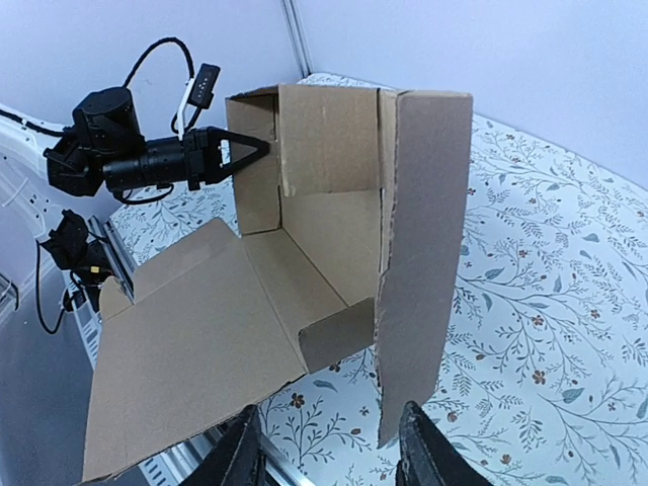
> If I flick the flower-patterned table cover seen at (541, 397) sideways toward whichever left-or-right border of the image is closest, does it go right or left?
right
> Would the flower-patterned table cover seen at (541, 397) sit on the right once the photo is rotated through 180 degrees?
no
